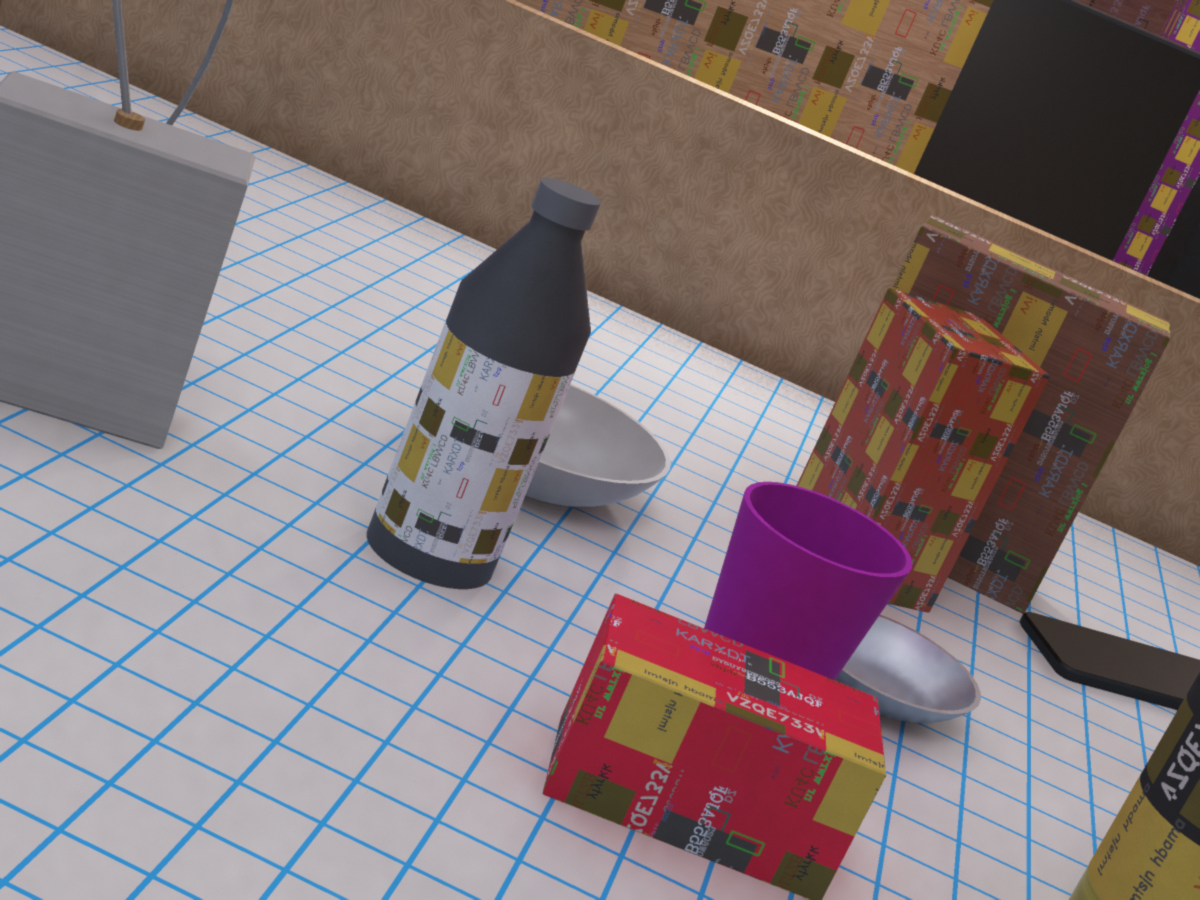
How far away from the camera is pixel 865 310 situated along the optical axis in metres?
1.426

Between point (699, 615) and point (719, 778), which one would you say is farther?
point (699, 615)

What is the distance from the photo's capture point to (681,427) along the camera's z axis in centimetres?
122.6

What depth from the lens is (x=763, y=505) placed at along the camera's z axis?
88.3 cm

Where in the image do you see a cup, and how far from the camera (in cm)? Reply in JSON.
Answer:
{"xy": [800, 584], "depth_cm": 82.4}

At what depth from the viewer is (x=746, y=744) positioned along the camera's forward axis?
723 mm

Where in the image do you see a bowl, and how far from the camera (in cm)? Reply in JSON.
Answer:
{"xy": [910, 675], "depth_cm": 97.8}

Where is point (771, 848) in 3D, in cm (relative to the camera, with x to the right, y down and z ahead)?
(7.0, 16.4, 73.8)

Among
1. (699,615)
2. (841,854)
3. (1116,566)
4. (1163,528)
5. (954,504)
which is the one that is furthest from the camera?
(1163,528)

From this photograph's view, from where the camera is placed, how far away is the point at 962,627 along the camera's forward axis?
1088mm

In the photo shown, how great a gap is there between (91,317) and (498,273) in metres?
0.200

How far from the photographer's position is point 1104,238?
2.132 meters

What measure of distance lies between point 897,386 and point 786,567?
0.850 feet

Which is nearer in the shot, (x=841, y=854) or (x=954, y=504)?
(x=841, y=854)

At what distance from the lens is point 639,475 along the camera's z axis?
1053 millimetres

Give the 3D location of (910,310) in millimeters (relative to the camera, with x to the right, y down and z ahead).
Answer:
(182, -82, 1055)

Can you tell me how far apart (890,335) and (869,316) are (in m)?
0.363

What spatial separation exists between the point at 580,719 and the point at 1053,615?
0.536 m

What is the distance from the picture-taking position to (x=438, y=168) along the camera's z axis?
1.474 meters
